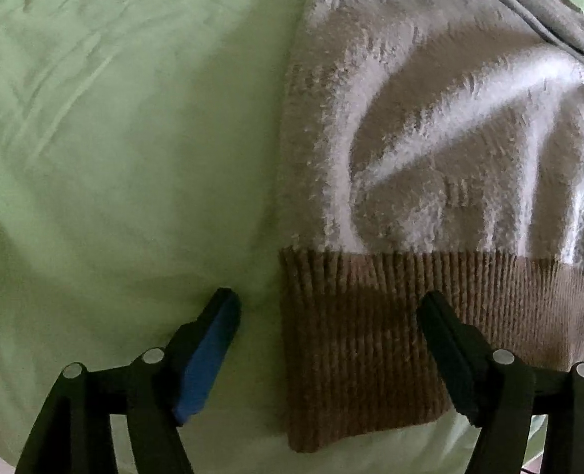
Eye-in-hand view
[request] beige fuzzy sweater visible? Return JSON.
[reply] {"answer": true}
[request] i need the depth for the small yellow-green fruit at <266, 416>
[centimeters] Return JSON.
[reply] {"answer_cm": null}
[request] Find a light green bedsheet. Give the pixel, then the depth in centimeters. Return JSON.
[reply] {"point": [110, 101], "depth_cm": 13.0}
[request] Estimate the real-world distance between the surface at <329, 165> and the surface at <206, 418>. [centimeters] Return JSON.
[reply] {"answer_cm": 12.3}
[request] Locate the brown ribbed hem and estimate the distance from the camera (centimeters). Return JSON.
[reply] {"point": [386, 327], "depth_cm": 12.9}
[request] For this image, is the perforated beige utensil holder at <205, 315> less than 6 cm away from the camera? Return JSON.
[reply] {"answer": null}
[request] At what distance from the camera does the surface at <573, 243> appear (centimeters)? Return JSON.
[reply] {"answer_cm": 16.7}
